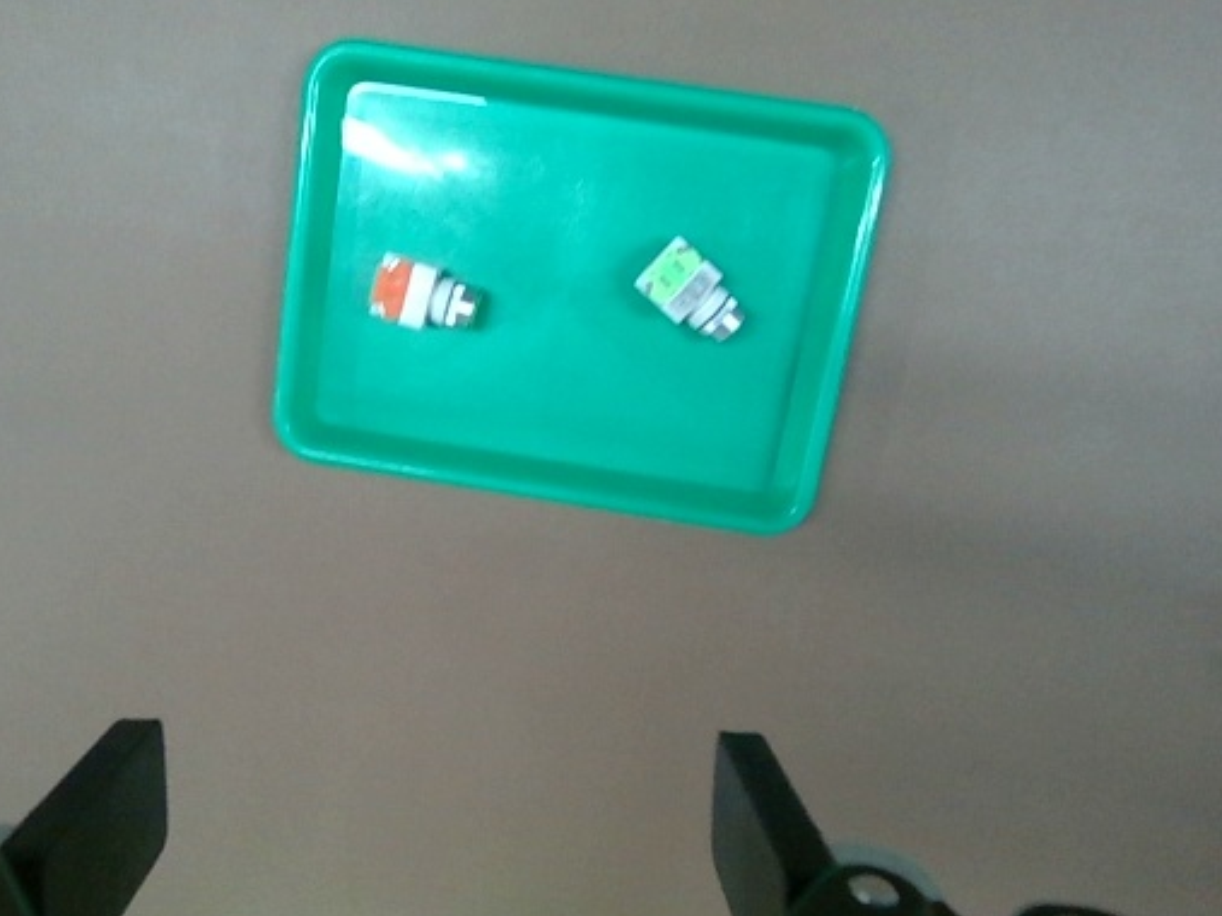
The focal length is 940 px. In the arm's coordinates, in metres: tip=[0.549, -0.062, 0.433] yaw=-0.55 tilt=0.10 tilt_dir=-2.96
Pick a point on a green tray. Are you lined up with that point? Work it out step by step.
Green tray: at (565, 449)
Going straight down, the gripper lands at: (535, 422)
Error right in the picture ≈ 0.019 m
Error up in the picture ≈ -0.018 m
Picture right, in the arm's axes = (cos(yaw), sin(yaw)) = (cos(-0.55), sin(-0.55)) = (0.853, -0.523)
Picture up, in the arm's axes = (-sin(yaw), cos(yaw)) = (0.523, 0.853)
Move = error right · picture right + error up · picture up = 0.019 · (0.853, -0.523) + (-0.018) · (0.523, 0.853) = (0.007, -0.025) m
Target = tip + move = (0.549, -0.062) + (0.007, -0.025) = (0.556, -0.087) m
Distance to move = √(0.007² + (-0.025)²) = 0.026 m
Lined up (within 0.02 m)? 0.026 ≥ 0.02, so no
